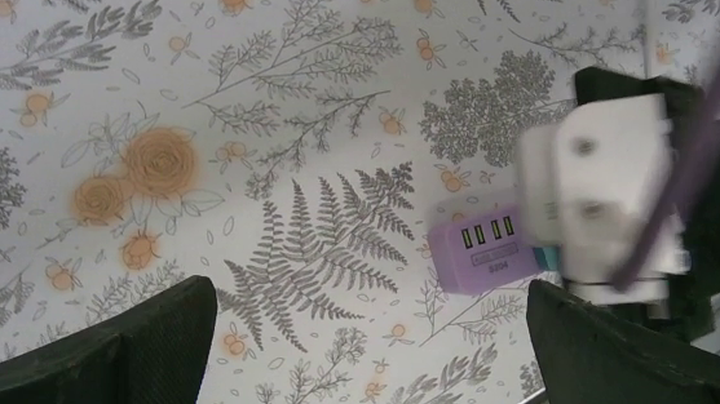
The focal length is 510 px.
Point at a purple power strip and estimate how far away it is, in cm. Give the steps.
Location: (480, 252)
Endpoints: (471, 217), (494, 287)
Apparent span = √((494 - 471)² + (287 - 217)²) = 74 px
True span ≈ 4.8 cm
Distance = focal length × true span / apparent span = 510 × 4.8 / 74 = 33.1 cm
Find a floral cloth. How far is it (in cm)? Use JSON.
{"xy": [250, 101], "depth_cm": 33.1}
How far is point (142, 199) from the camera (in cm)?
31.1
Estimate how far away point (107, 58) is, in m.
0.312
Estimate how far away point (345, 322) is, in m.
0.336
